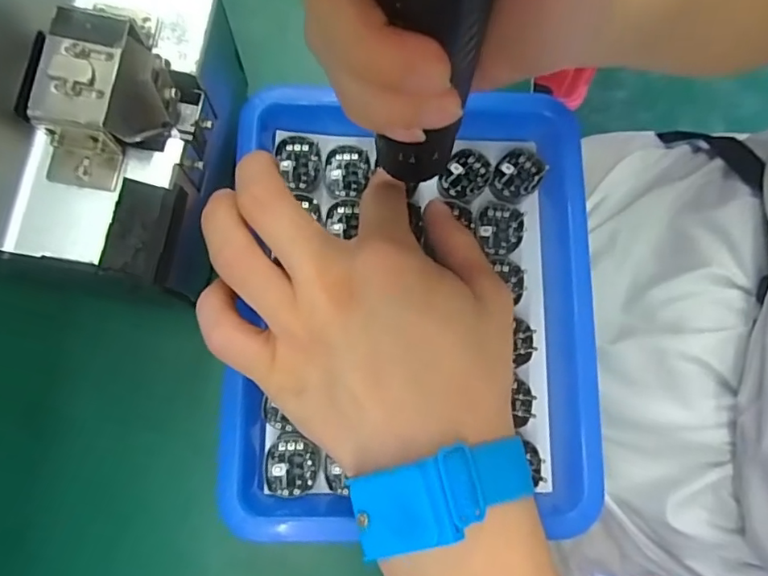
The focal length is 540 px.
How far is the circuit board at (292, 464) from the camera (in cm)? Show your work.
Edges: (292, 432), (292, 497)
Actual size ≈ 3.0 cm
Apparent size = 497 - 432 = 65 px
Distance from the camera = focal length × actual size / apparent size = 540 × 3.0 / 65 = 24.9 cm
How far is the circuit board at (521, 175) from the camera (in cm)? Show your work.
Edges: (537, 155), (495, 197)
Actual size ≈ 3.1 cm
Apparent size = √((537 - 495)² + (197 - 155)²) = 59 px
Distance from the camera = focal length × actual size / apparent size = 540 × 3.1 / 59 = 28.4 cm
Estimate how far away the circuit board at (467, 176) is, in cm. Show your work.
Edges: (481, 152), (451, 199)
Actual size ≈ 2.9 cm
Apparent size = √((481 - 451)² + (199 - 152)²) = 56 px
Distance from the camera = focal length × actual size / apparent size = 540 × 2.9 / 56 = 28.0 cm
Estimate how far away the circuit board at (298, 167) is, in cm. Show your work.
Edges: (298, 134), (298, 192)
Actual size ≈ 2.9 cm
Apparent size = 192 - 134 = 58 px
Distance from the camera = focal length × actual size / apparent size = 540 × 2.9 / 58 = 27.0 cm
